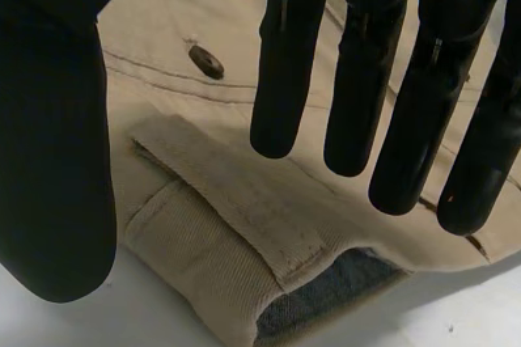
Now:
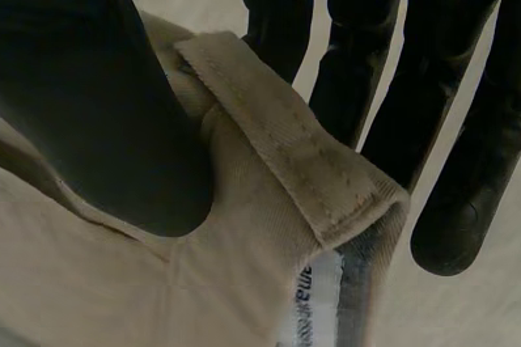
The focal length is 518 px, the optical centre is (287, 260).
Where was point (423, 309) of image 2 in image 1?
out of view
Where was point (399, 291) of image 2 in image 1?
out of view
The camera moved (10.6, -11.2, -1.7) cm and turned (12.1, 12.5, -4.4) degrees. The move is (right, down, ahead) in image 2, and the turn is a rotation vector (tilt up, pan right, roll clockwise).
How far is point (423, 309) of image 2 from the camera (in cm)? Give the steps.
In image 1: out of view, so can't triangulate
Depth by eye ≈ 65.0 cm
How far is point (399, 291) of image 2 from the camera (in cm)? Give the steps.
In image 1: out of view, so can't triangulate
Depth by eye ≈ 66.5 cm
